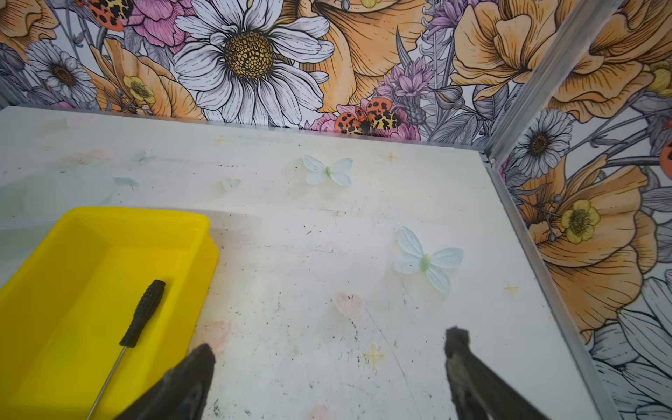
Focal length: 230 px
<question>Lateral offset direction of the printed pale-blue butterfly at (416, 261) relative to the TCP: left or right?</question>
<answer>right</answer>
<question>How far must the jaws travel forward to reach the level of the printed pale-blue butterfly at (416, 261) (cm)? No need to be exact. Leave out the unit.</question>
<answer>23</answer>
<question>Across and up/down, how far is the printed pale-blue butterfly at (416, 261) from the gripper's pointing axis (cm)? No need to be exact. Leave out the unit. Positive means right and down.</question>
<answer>[14, 13]</answer>
